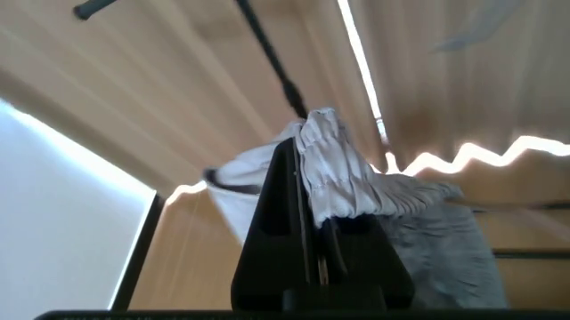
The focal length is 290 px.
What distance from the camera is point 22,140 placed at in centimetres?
128.7

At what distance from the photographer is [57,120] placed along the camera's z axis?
133.7 cm

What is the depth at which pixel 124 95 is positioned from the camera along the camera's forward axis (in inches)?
45.06

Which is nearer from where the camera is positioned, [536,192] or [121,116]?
[536,192]

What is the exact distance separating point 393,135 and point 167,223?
1427 millimetres

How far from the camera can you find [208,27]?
838 mm

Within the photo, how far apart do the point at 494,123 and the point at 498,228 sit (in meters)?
0.379

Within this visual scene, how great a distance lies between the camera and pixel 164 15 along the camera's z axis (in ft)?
2.723

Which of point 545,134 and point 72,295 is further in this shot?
point 72,295

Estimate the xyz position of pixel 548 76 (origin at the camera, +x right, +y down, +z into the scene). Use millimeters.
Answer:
(768, -231, 845)

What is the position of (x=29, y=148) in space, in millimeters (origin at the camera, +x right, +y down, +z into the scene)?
(-1128, -36, 1311)

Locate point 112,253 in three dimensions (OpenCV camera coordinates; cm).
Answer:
(-93.8, 53.8, 161.9)

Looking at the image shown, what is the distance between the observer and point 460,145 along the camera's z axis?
1.147 m

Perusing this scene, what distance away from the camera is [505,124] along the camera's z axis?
101.1cm

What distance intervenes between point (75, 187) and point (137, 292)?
0.680 m

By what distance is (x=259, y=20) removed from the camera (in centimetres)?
78.6

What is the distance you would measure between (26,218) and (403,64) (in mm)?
1644

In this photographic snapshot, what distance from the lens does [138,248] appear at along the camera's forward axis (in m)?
1.735

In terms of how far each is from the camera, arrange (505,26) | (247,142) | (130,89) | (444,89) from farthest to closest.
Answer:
(247,142), (130,89), (444,89), (505,26)

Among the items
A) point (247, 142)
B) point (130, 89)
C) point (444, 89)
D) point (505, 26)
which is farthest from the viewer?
point (247, 142)

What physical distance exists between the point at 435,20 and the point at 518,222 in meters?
0.782

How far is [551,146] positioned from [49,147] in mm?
2103

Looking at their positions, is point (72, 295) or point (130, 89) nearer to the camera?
point (130, 89)
